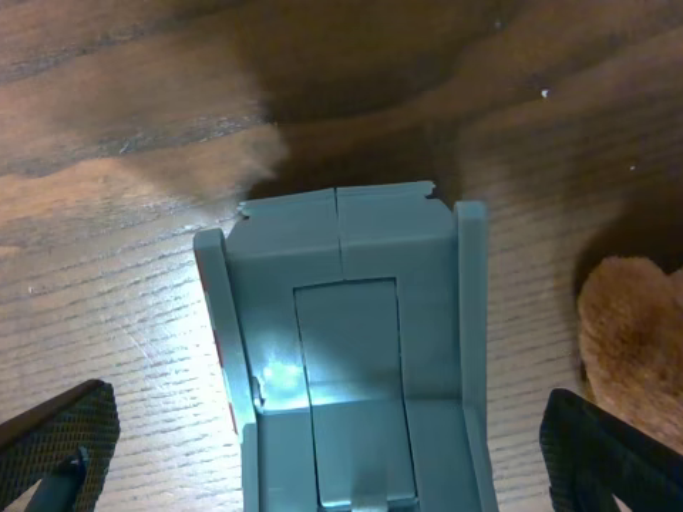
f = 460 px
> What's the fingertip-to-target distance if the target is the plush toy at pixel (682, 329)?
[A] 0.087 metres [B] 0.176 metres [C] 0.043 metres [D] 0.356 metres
[A] 0.087 metres
